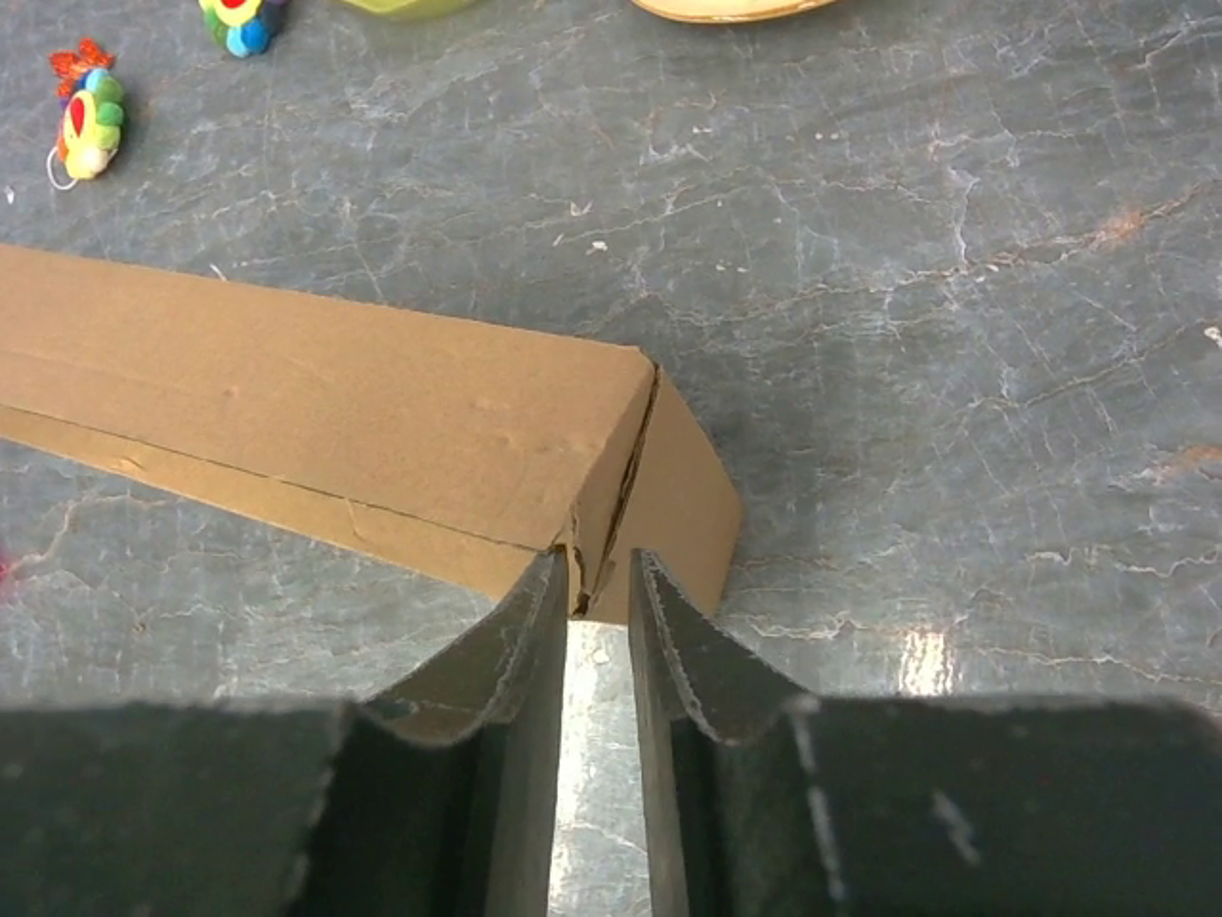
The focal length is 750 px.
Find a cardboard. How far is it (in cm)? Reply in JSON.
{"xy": [430, 444], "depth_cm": 17.3}
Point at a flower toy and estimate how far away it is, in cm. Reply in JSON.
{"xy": [252, 39], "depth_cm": 46.1}
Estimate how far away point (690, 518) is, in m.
0.240
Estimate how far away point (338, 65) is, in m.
0.450
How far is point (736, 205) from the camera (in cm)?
36.1
